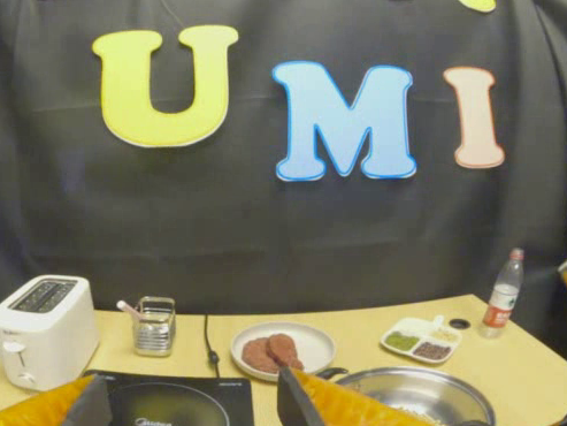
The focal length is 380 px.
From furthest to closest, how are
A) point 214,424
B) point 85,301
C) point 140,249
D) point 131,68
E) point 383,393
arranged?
point 140,249 → point 131,68 → point 85,301 → point 383,393 → point 214,424

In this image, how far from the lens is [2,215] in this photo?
2.515 feet

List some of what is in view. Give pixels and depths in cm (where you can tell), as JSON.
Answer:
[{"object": "steel pot", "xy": [420, 393], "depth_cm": 54.9}, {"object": "wooden table", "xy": [529, 375]}, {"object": "plastic bottle", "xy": [504, 294]}, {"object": "small wire basket", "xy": [154, 325]}, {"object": "white toaster", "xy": [43, 329], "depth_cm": 46.5}, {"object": "divided dish", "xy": [420, 339], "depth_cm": 77.5}]

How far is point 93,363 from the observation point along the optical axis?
613 mm

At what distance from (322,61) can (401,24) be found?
290 millimetres

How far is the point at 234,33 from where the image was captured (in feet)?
2.576

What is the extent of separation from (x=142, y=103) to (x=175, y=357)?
65.7 centimetres

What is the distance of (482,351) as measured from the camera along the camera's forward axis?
714 millimetres

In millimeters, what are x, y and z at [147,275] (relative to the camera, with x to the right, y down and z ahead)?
(-339, 186, 877)

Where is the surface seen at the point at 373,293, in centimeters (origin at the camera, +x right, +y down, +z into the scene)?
(26.1, 25.2, 100.1)

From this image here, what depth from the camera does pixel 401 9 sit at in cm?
85.2

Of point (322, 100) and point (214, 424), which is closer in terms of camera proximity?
point (214, 424)

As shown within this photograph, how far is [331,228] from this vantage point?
936 millimetres

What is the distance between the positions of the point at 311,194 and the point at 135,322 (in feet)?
1.739

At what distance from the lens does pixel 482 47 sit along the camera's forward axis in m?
0.918

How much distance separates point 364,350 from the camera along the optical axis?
75.9 cm

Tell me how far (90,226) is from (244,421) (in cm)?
64.8

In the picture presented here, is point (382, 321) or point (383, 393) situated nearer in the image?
point (383, 393)
